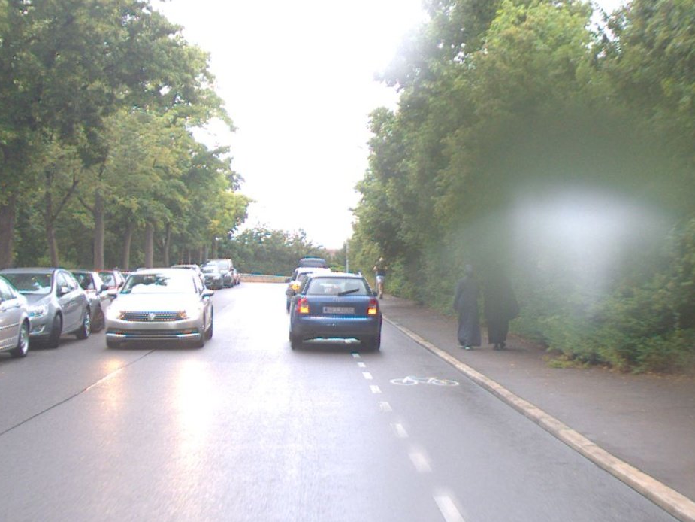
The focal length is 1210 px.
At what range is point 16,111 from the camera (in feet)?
98.3

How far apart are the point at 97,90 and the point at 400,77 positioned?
7.83 m

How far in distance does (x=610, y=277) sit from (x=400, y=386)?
190 inches

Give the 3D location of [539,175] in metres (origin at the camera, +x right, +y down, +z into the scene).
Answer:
(3.65, -1.55, 22.89)

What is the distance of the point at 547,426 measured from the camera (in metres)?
12.3

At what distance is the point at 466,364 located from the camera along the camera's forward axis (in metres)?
19.0

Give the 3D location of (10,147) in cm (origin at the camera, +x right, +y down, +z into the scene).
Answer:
(-816, -264, 3024)

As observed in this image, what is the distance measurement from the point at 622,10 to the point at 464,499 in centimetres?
1473

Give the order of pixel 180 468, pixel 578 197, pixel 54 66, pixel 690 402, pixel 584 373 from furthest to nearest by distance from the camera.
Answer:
pixel 54 66
pixel 578 197
pixel 584 373
pixel 690 402
pixel 180 468

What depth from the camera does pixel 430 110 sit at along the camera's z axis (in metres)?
33.0

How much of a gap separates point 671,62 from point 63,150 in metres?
22.2

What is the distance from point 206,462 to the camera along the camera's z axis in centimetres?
975

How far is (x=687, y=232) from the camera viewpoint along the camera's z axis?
16271 millimetres

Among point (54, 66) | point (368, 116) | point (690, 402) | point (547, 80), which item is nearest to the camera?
point (690, 402)

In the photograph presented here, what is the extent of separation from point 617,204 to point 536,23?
13.1 ft

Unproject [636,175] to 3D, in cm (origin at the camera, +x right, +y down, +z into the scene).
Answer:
(455, -128, 1886)

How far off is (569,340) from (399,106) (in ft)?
48.2

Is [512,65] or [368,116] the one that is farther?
[368,116]

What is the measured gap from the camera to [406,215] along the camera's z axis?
42147 mm

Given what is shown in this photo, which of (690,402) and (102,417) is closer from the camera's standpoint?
(102,417)

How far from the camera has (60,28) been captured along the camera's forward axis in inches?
1183

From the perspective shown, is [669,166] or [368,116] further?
[368,116]

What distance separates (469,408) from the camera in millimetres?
13874
